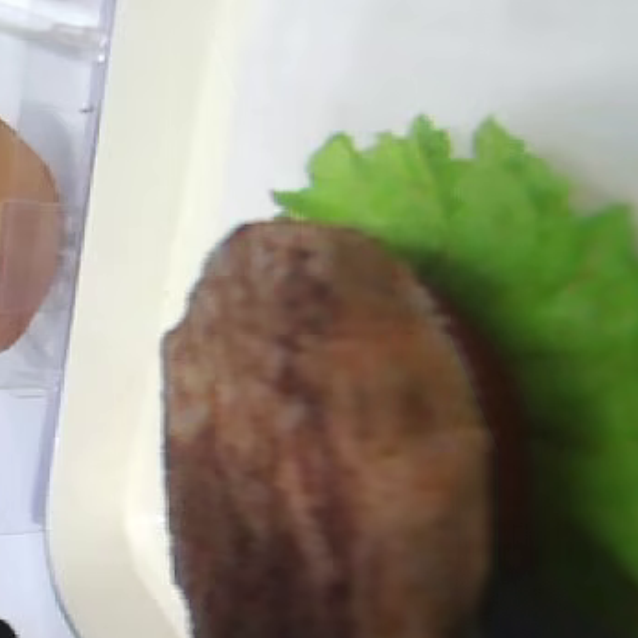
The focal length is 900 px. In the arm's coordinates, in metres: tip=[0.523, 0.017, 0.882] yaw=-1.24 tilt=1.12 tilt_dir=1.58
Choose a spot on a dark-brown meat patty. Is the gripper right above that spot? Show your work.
Dark-brown meat patty: at (335, 535)
Spot straight below the gripper: (229, 577)
Gap right in the image ≈ 0.020 m
Gap up in the image ≈ 0.010 m
Image right, in the arm's axes = (cos(yaw), sin(yaw)) = (cos(-1.24), sin(-1.24)) = (0.325, -0.946)
Image up, in the arm's axes = (-sin(yaw), cos(yaw)) = (0.946, 0.325)
Move = gap right × image right + gap up × image up = 0.020 × (0.325, -0.946) + 0.010 × (0.946, 0.325) = (0.016, -0.016) m
Goal = tip + move = (0.523, 0.017) + (0.016, -0.016) = (0.539, 0.001) m
Distance to move = √(0.016² + (-0.016)²) = 0.023 m
Lined up (within 0.02 m)? 0.023 ≥ 0.02, so no
